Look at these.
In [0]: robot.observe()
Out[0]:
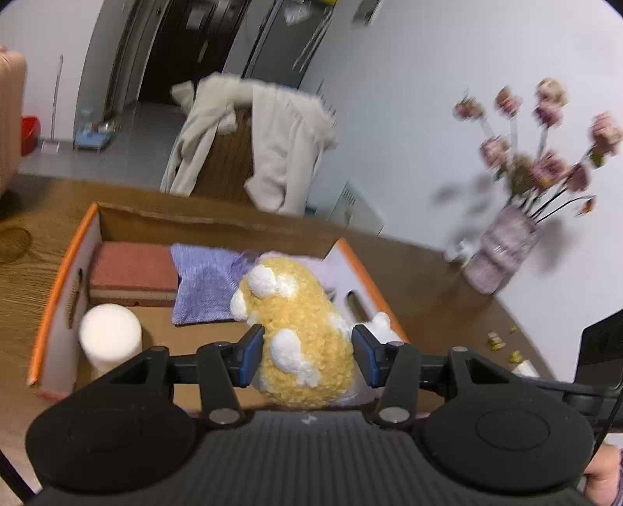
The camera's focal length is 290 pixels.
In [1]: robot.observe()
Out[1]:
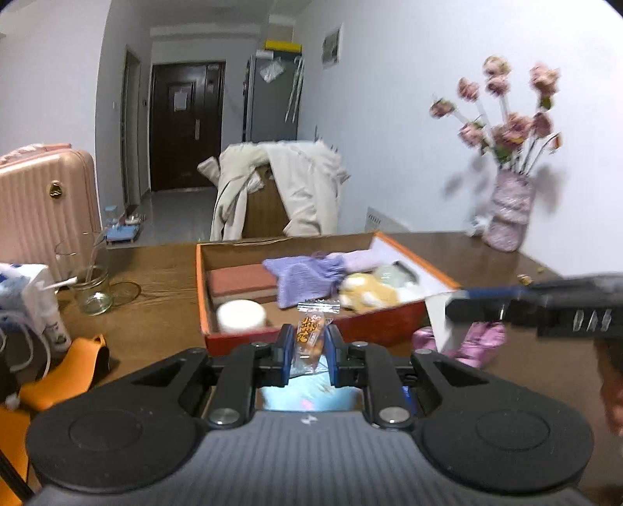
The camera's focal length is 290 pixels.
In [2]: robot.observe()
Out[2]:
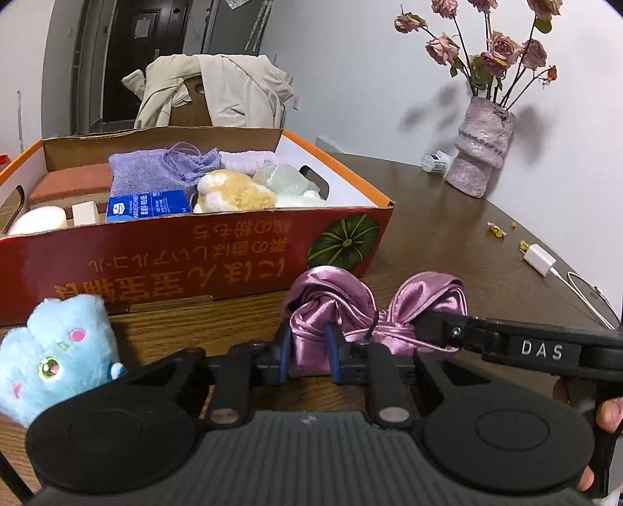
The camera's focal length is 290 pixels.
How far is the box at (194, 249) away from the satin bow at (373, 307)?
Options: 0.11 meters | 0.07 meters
0.11 meters
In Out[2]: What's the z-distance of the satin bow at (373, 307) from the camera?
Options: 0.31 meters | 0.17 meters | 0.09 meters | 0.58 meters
0.17 meters
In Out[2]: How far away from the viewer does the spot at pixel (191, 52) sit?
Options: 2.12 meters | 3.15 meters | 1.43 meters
3.15 meters
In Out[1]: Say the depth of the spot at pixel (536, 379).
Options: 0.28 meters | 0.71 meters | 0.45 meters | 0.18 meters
0.28 meters
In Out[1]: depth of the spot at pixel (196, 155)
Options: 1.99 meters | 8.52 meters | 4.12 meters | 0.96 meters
4.12 meters
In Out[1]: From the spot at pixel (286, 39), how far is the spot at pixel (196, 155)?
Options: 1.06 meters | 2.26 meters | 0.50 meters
2.26 meters
